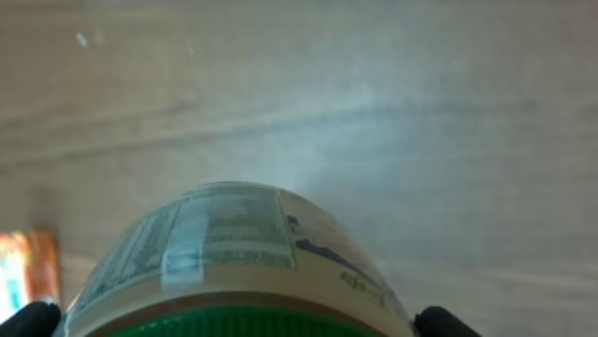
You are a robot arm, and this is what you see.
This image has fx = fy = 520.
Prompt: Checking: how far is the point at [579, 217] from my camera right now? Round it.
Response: 40 centimeters.

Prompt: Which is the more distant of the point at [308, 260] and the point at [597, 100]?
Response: The point at [597, 100].

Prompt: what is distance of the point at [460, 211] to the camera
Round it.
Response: 40 centimeters.

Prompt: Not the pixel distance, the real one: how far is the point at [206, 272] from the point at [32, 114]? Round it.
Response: 40 centimeters.

